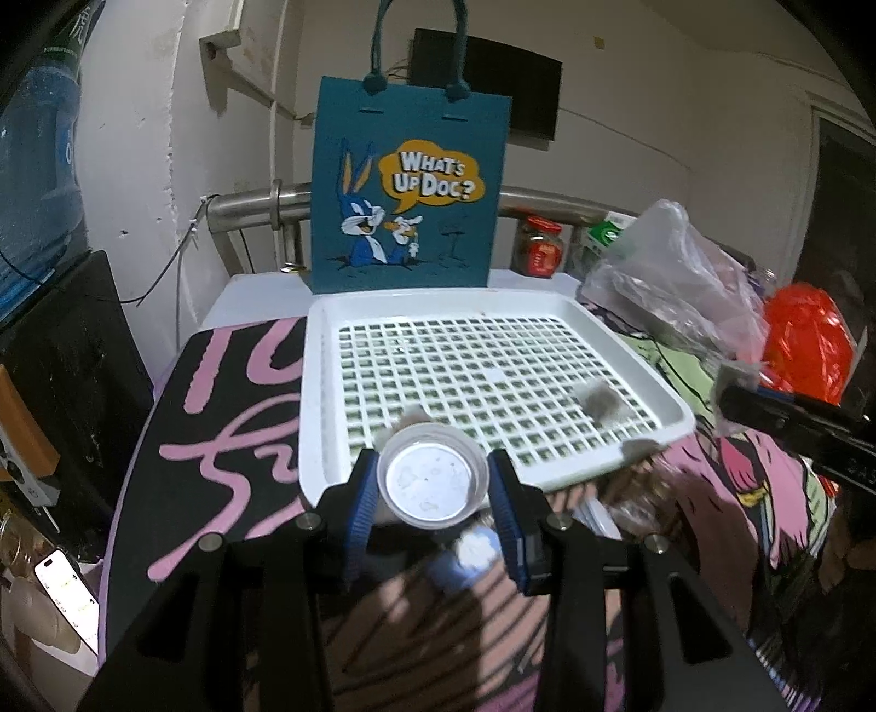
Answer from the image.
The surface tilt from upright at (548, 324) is 89°.
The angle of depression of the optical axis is 34°.
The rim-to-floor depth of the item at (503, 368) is 0.026 m.
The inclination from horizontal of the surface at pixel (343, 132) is 89°.
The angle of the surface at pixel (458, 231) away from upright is 6°.
